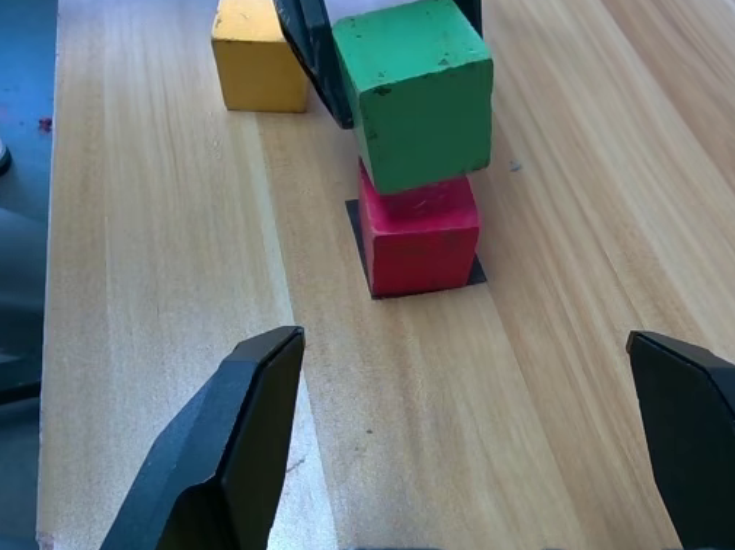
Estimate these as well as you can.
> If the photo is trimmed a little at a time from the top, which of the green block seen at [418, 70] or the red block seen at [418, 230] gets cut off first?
the green block
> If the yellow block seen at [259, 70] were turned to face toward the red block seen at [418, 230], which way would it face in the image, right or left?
right
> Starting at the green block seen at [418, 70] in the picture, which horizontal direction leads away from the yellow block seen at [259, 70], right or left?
right
